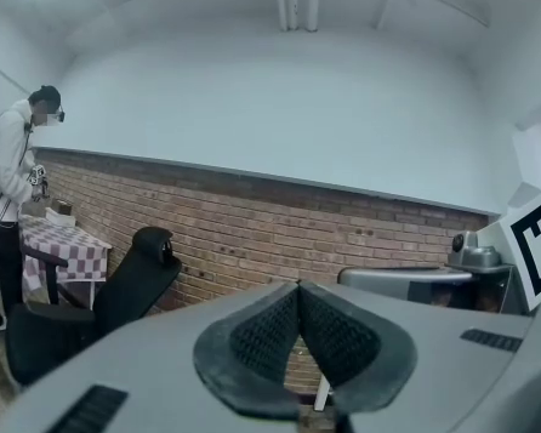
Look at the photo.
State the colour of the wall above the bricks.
The wall above the bricks is white.
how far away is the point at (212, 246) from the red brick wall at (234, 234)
0.158m.
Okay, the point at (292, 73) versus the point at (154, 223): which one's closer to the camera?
The point at (292, 73).
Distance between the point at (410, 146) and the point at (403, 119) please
0.201m.
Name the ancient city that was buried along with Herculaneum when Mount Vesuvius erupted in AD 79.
Pompeii.
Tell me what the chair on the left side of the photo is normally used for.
It is normally used for sitting on, such as at a desk.
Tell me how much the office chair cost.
The photo can't show its price.
